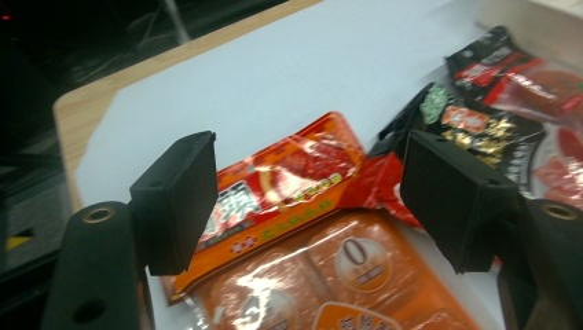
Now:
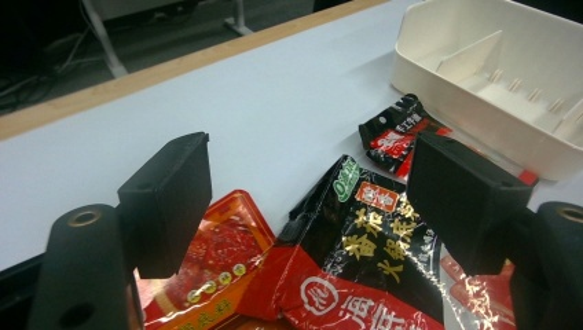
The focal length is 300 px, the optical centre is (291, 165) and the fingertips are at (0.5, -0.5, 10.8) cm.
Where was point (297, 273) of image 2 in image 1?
[391, 176]
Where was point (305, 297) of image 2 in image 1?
[399, 195]
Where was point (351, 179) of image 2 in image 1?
[438, 103]
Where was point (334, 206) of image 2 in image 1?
[422, 127]
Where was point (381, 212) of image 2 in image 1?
[468, 133]
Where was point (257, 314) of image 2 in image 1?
[358, 205]
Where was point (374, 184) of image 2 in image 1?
[462, 108]
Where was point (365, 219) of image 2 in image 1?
[451, 139]
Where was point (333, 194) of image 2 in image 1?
[420, 116]
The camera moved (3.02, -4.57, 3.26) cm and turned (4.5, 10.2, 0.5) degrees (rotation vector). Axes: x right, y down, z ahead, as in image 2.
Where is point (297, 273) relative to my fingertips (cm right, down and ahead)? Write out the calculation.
Match in image 1: (391, 176)
Lens distortion: small
Corrected for the turn = (391, 176) rotated by (-4.5, -10.2, -0.5) degrees = (335, 198)
Disparity in y = 198 - 273 = -75 px
Pixels from centre = 198 - 165 = 33 px
Depth = (focal length * move down - pixels from centre * move ahead) / disparity = (300 * (-4.57) - 33 * 3.26) / (-75) = (-1371 - 107.58) / (-75) = -1478.58 / (-75) = 19.7 cm
Right of the camera = (x - centre x) * depth / focal length = (297 - 291) * 19.7 / 300 = 0.4 cm
Down from the camera = (y - centre y) * depth / focal length = (273 - 165) * 19.7 / 300 = 7.1 cm
From the fingertips = (right, down, depth) - fingertips = (0.4, 7.1, 19.7) - (0.5, -0.5, 10.8) = (-0.1, 7.6, 8.9) cm
Would the fingertips close on that exact spot? no
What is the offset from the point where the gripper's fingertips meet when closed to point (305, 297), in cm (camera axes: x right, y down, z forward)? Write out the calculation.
Match in image 1: (399, 195)
Lens distortion: small
Corrected for the turn = (399, 195) rotated by (-4.5, -10.2, -0.5) degrees = (343, 216)
Disparity in y = 216 - 297 = -81 px
Pixels from centre = 216 - 165 = 51 px
Depth = (focal length * move down - pixels from centre * move ahead) / disparity = (300 * (-4.57) - 51 * 3.26) / (-81) = (-1371 - 166.26) / (-81) = -1537.26 / (-81) = 19.0 cm
Right of the camera = (x - centre x) * depth / focal length = (305 - 291) * 19.0 / 300 = 0.9 cm
Down from the camera = (y - centre y) * depth / focal length = (297 - 165) * 19.0 / 300 = 8.4 cm
From the fingertips = (right, down, depth) - fingertips = (0.9, 8.4, 19.0) - (0.5, -0.5, 10.8) = (0.4, 8.9, 8.2) cm
Would the fingertips close on that exact spot? no
